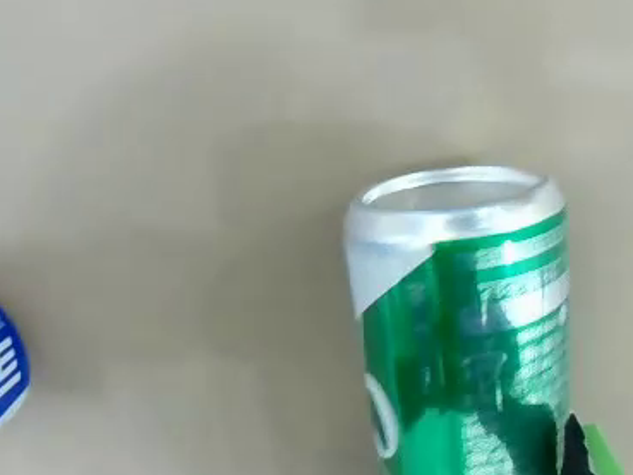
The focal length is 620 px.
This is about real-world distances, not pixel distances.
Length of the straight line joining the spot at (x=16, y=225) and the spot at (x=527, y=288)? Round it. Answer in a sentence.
That's roughly 15 cm.
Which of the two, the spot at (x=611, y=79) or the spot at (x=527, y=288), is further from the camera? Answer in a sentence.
That would be the spot at (x=611, y=79).
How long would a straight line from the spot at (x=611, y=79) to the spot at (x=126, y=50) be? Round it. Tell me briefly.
About 13 cm apart.
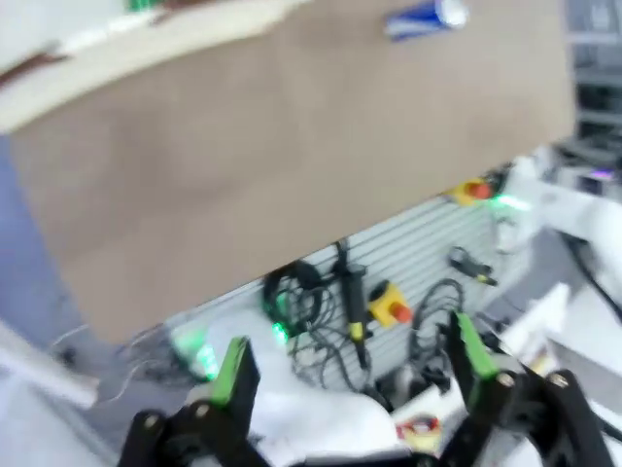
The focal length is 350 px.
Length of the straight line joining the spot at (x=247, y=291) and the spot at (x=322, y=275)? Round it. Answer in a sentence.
That's roughly 16 cm.
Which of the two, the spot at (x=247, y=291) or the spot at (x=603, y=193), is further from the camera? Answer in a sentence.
That would be the spot at (x=603, y=193).
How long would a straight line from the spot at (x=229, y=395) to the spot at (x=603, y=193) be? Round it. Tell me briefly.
About 314 cm apart.
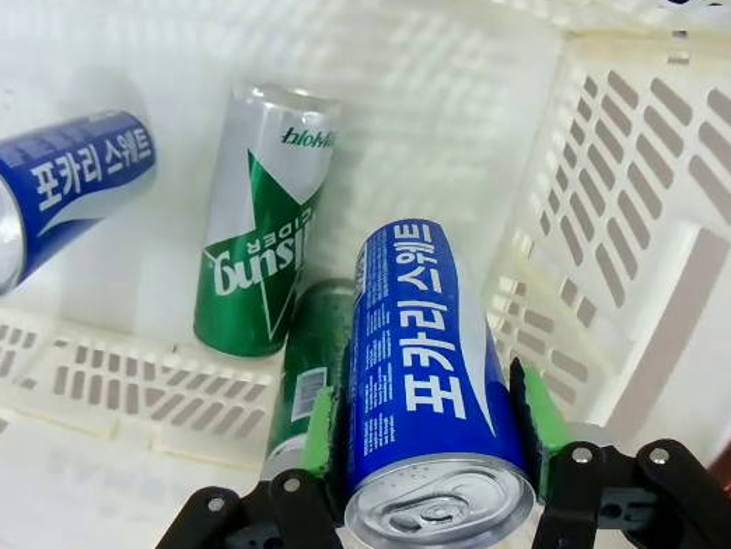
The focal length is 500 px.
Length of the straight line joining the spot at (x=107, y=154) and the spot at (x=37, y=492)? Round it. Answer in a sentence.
That's roughly 15 cm.
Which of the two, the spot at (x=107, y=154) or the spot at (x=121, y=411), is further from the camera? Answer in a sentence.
That would be the spot at (x=121, y=411).
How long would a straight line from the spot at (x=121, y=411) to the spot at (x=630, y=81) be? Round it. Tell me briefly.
About 29 cm apart.
